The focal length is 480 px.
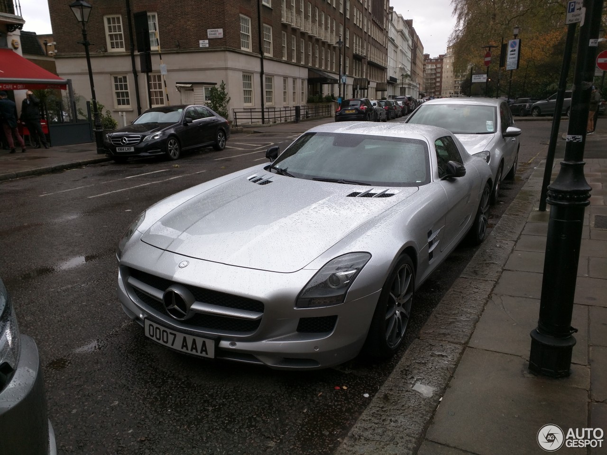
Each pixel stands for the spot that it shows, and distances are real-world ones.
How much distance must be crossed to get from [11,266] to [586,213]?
722cm

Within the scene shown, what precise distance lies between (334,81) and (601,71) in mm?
23106

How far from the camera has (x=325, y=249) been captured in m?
2.74

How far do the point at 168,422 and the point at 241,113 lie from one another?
27934mm

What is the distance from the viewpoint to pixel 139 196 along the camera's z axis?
8500 millimetres

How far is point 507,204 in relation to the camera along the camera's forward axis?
7668mm

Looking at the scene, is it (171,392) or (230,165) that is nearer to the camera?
(171,392)

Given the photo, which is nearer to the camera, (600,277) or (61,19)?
(600,277)

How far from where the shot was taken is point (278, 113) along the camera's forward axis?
109 feet

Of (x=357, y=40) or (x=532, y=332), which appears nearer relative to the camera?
(x=532, y=332)

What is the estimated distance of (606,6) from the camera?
2319 cm

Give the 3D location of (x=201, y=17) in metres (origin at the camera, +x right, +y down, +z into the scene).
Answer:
(-5.73, -11.80, 26.77)

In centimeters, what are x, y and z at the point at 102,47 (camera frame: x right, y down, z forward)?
(-1215, -1086, 2880)

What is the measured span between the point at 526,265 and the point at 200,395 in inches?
135

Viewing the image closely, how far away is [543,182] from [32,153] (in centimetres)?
1474

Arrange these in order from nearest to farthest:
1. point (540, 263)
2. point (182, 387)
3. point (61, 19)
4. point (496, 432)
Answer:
point (496, 432)
point (182, 387)
point (540, 263)
point (61, 19)

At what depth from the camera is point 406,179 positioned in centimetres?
394

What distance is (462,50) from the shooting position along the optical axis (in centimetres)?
4628

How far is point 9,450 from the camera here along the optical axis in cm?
136

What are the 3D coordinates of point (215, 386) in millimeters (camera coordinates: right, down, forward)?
(-515, 935, 2795)

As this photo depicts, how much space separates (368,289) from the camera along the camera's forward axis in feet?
8.73

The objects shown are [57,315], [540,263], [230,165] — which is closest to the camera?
[57,315]

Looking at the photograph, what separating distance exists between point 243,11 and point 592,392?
29.9 meters
